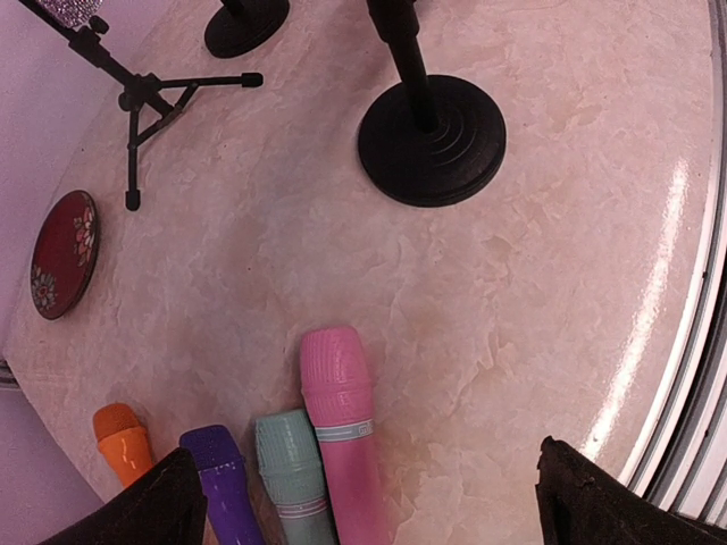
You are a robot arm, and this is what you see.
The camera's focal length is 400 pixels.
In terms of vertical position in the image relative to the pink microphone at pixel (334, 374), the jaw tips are further down.
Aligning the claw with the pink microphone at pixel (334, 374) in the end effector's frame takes 18 millimeters to the left and 70 millimeters down.
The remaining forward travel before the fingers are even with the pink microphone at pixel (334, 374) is 122 millimeters.
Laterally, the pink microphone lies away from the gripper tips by 18 millimeters to the left.
